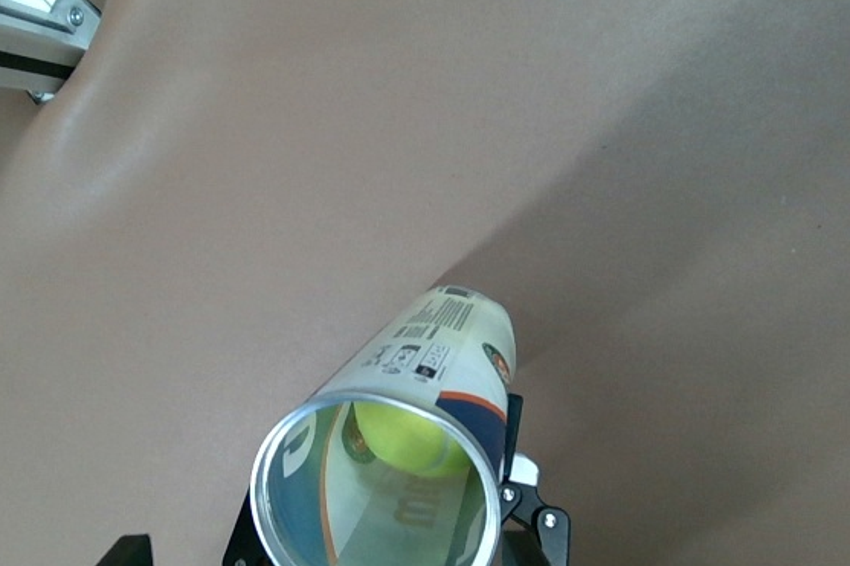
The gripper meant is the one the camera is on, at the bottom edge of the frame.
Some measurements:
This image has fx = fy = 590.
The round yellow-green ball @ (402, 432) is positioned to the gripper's right.
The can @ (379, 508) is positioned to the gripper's right.
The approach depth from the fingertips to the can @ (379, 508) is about four centimetres.
